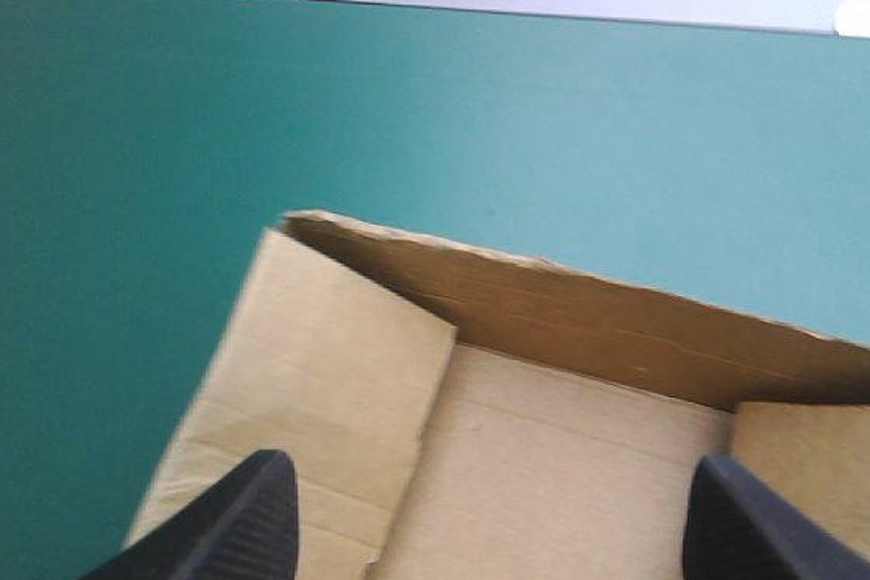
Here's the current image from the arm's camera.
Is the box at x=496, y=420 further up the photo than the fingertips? Yes.
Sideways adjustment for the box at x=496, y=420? About 0.005 m to the right, I think.
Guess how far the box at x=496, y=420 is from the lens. That's 0.391 m.
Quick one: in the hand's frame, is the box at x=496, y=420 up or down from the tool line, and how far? Go 0.120 m down.
